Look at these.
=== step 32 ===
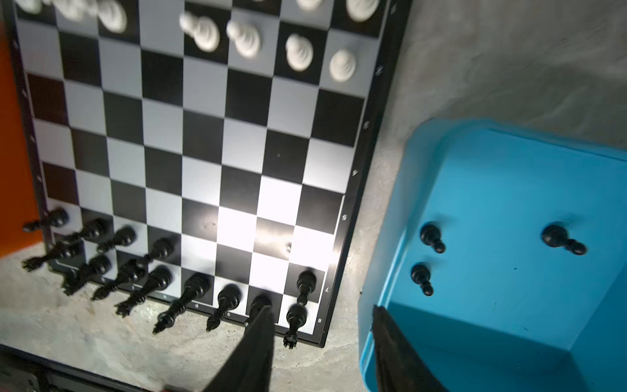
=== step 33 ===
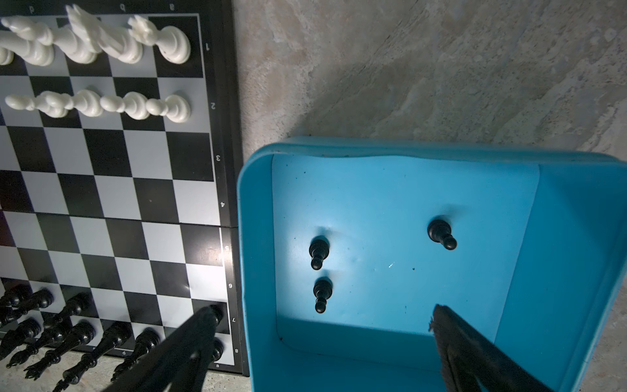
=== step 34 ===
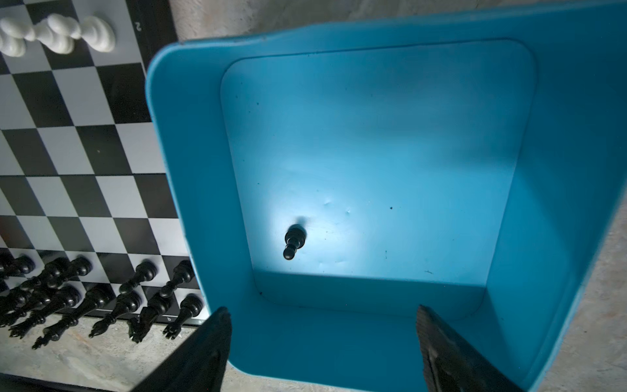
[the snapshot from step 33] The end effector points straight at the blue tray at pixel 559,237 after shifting 14.3cm right and 0.6cm up.
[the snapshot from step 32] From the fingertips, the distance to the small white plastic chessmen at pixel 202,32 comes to 16.8cm.
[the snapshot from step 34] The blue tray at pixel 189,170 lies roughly 9.2cm from the fingertips.
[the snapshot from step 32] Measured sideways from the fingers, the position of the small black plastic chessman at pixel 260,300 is 5.3cm left.
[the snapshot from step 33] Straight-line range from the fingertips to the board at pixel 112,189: 18.2cm.
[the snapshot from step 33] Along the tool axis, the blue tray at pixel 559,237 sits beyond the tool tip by 4.3cm.
